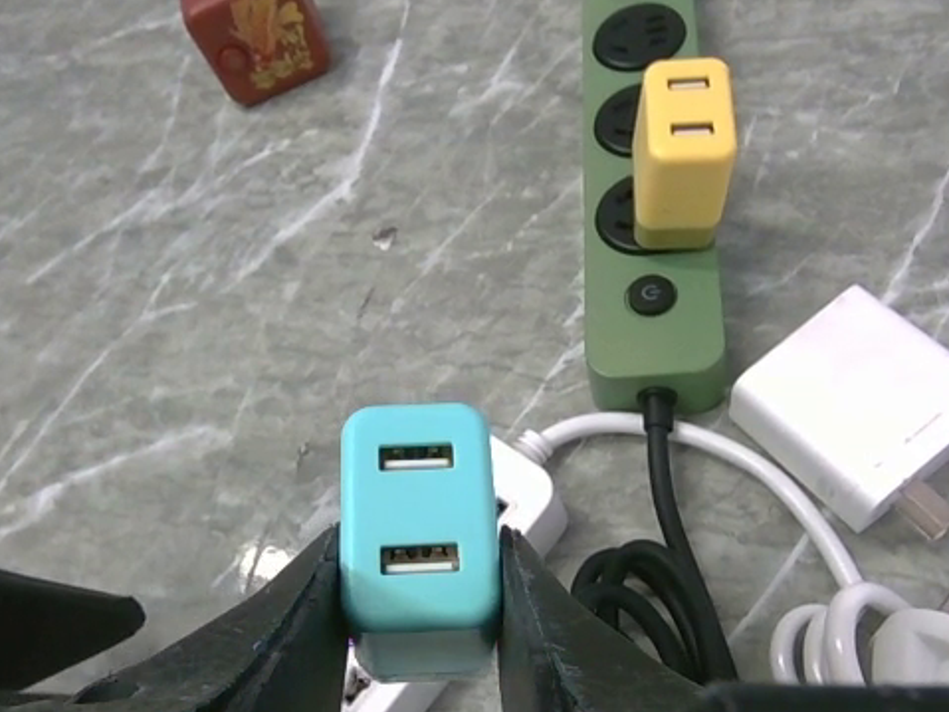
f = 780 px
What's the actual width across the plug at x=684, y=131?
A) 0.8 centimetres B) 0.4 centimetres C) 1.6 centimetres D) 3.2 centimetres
D)
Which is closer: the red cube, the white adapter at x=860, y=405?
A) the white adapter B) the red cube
A)
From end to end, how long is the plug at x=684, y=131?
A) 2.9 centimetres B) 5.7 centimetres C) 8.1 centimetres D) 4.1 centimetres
B)
